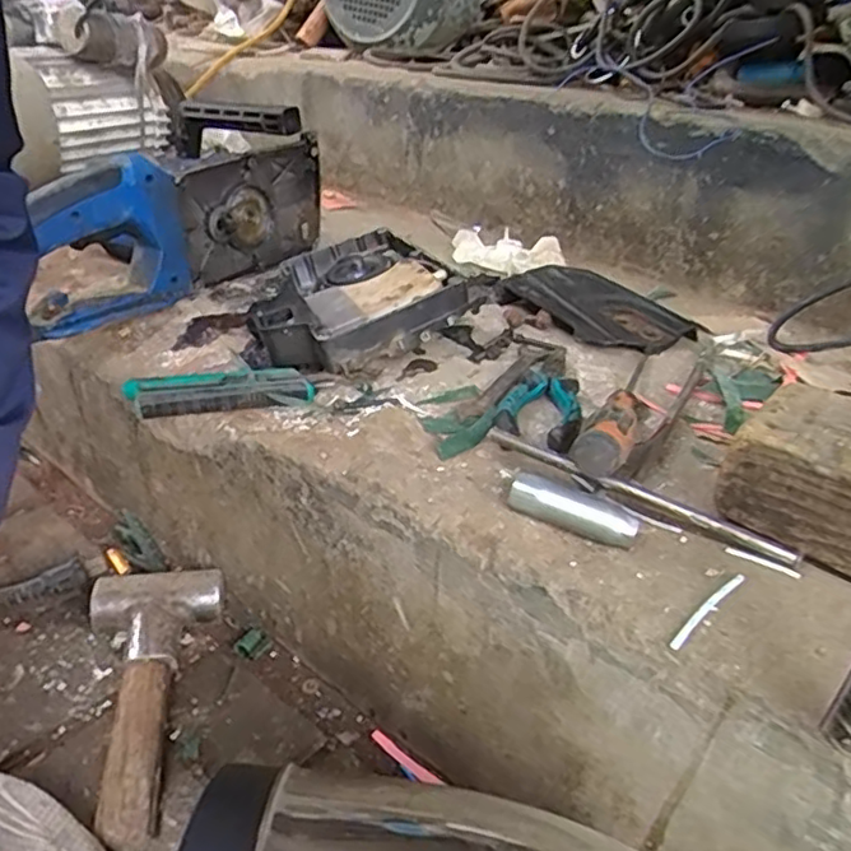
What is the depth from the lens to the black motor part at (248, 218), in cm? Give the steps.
Opposite edges: (183, 227), (320, 194)
Actual size parallel to the image plane ≈ 14.2 cm
Size in pixels = √((320 − 183)² + (227 − 194)²) = 141 px
Focal length ≈ 730 px
Distance = focal length × actual size / size in pixels = 730 × 14.2 / 141 = 73.5 cm
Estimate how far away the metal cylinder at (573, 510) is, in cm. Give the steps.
Opposite edges: (509, 485), (638, 534)
Actual size parallel to the image plane ≈ 7.4 cm
Size in pixels = √((638 − 509)² + (534 − 485)²) = 138 px
Distance = focal length × actual size / size in pixels = 730 × 7.4 / 138 = 39.1 cm
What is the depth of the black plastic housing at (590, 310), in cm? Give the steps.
Opposite edges: (499, 283), (705, 330)
Actual size parallel to the image plane ≈ 19.2 cm
Size in pixels = √((705 − 499)² + (330 − 283)²) = 211 px
Distance = focal length × actual size / size in pixels = 730 × 19.2 / 211 = 66.4 cm
